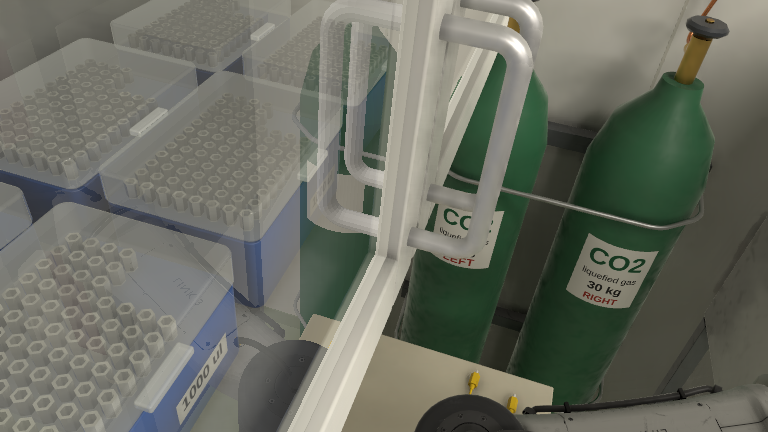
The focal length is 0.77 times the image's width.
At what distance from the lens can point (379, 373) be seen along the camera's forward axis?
964 mm

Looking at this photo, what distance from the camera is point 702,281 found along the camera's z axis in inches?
56.53

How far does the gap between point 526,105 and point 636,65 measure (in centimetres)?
28.4

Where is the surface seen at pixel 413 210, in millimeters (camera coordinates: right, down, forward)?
(16, -3, 319)

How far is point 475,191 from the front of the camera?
3.816 feet

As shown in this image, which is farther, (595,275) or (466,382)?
(595,275)

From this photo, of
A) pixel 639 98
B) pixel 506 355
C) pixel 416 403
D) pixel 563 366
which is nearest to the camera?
pixel 416 403

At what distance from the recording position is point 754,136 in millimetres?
1198

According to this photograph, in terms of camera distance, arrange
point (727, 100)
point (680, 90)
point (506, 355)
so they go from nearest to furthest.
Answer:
point (680, 90), point (727, 100), point (506, 355)

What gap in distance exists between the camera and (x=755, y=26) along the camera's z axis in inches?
42.63

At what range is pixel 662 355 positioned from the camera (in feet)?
5.289

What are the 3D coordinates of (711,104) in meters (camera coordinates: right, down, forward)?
(0.652, -0.222, 1.187)

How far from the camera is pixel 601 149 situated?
1.106 m

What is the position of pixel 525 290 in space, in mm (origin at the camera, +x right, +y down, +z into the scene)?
(385, 203, 1623)

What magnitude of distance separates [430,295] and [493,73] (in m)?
0.544

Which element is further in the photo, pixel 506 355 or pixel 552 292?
pixel 506 355

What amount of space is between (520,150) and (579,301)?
0.369 metres

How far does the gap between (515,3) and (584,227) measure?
0.961 metres

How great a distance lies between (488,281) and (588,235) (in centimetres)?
25.7

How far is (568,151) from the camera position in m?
1.341

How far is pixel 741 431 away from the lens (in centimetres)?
50.5

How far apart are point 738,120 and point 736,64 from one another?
4.72 inches

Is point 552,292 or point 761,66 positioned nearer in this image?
point 761,66
